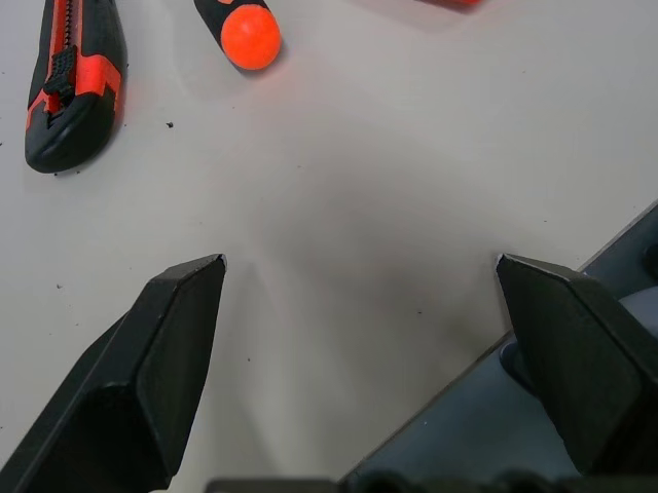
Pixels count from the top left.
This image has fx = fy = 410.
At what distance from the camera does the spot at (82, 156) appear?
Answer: Roughly 163 millimeters from the viewpoint.
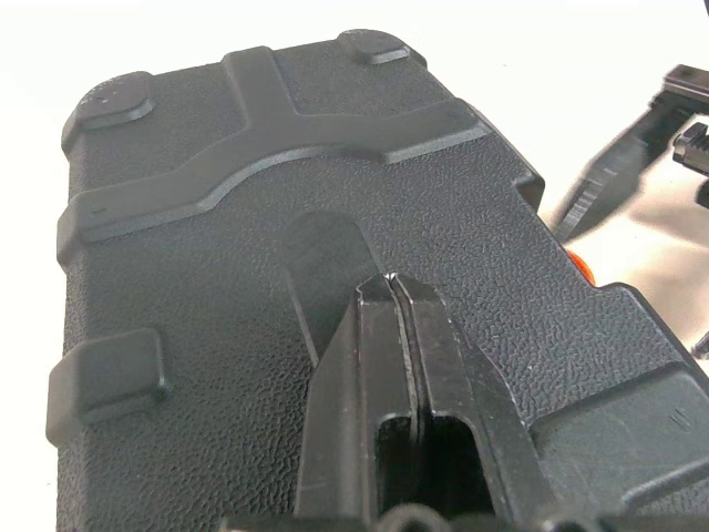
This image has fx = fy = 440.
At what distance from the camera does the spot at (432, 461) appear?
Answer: Roughly 65 millimeters from the viewpoint.
